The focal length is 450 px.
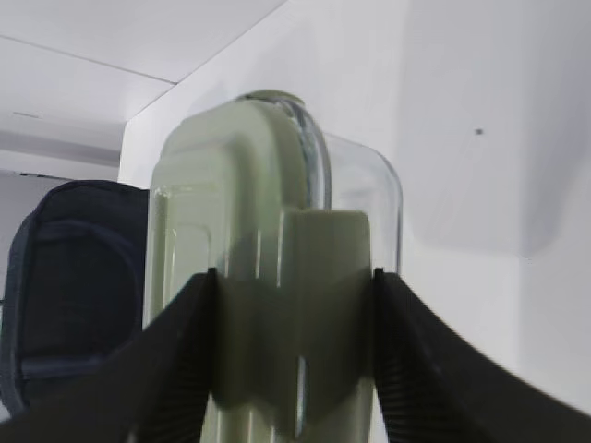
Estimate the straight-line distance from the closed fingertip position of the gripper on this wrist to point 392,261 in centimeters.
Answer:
17.6

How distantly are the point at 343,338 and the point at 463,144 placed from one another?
0.189 m

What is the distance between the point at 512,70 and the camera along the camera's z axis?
0.790ft

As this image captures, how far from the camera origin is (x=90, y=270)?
37.8cm

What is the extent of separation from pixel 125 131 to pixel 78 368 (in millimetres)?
737

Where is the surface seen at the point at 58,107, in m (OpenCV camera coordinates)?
(-0.482, -0.197, 0.922)

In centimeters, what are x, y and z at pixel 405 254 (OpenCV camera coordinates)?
(6.8, 3.1, 28.6)

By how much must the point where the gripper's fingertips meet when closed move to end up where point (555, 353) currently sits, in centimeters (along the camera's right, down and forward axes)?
(11.8, 4.2, 8.6)

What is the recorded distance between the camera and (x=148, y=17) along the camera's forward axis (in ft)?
1.790

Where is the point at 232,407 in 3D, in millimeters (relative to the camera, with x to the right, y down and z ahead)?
(-16, 48, 108)

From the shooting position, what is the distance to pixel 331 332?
4.08 inches

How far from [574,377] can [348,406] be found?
0.480 ft

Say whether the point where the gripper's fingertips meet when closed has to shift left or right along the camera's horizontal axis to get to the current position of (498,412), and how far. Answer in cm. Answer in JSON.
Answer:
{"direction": "right", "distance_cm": 2.8}

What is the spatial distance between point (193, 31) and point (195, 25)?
17mm

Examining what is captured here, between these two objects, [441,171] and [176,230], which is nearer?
[176,230]

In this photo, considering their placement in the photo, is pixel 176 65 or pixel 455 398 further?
pixel 176 65

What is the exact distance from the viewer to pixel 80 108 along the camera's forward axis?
36.14 inches

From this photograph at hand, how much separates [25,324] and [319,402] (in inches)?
13.10

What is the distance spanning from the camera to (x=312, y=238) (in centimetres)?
10.3

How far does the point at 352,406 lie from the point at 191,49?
58.1 centimetres

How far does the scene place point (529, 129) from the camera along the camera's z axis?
0.230 meters

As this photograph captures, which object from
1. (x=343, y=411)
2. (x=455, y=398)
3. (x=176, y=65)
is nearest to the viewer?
(x=455, y=398)

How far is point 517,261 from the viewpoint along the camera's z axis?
227 mm

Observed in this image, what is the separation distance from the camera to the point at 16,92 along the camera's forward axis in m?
0.862

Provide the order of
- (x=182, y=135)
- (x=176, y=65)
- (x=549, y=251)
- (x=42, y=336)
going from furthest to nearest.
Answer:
1. (x=176, y=65)
2. (x=42, y=336)
3. (x=549, y=251)
4. (x=182, y=135)

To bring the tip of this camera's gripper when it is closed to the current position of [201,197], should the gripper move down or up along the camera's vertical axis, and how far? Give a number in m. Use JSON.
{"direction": "up", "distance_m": 0.028}
